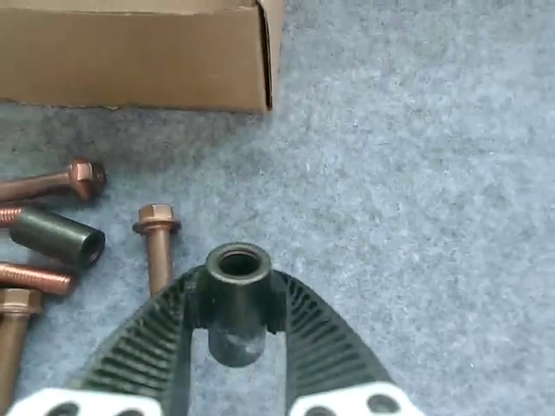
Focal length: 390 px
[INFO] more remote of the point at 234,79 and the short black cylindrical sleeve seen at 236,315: point at 234,79
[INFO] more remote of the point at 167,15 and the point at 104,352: point at 167,15
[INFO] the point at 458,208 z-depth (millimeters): 176
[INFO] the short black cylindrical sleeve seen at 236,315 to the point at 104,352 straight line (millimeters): 37
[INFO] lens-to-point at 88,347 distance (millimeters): 160
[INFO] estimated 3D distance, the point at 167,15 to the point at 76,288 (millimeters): 117
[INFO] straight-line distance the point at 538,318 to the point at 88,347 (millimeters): 181
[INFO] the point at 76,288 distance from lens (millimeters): 170
